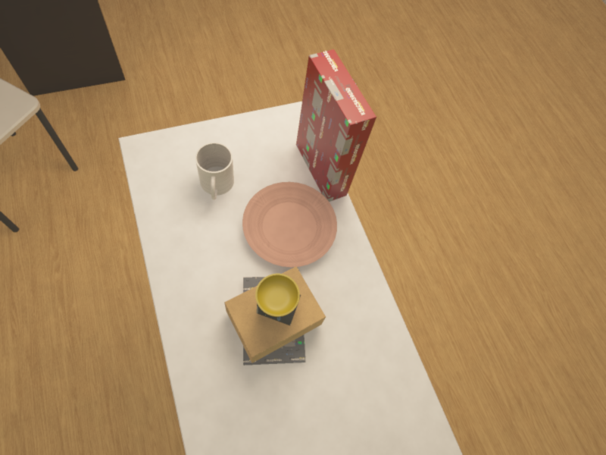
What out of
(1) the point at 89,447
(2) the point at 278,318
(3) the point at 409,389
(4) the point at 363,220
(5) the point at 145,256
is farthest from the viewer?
(4) the point at 363,220

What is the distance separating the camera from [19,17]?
1.908 m

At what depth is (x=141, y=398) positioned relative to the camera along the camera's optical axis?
1719 mm

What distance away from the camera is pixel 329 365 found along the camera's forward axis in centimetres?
92.3

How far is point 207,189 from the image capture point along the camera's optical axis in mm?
1055

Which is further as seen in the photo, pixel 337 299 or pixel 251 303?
pixel 337 299

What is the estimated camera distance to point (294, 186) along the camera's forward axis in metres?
1.082

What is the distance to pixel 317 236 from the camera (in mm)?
1043

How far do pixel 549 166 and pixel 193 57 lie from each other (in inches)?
82.03

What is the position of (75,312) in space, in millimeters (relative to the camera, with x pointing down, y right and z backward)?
(354, -946, -1834)

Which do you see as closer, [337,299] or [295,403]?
[295,403]

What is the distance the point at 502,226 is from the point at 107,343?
75.54 inches

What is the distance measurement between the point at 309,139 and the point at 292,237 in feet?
0.782

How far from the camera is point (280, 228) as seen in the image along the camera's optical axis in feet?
3.431

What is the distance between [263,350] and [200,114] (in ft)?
5.840

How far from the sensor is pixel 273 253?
1008 mm

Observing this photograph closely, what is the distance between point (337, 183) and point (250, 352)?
0.425 metres

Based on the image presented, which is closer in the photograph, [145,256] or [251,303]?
[251,303]

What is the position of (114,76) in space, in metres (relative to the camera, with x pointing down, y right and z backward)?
(-0.799, -1.004, -2.345)

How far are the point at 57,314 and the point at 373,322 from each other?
1.454m

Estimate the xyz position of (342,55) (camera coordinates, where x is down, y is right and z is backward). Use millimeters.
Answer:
(-1027, 233, -2641)

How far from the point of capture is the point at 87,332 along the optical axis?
1.805m

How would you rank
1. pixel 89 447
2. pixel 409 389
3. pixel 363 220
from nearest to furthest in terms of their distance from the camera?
pixel 409 389, pixel 89 447, pixel 363 220
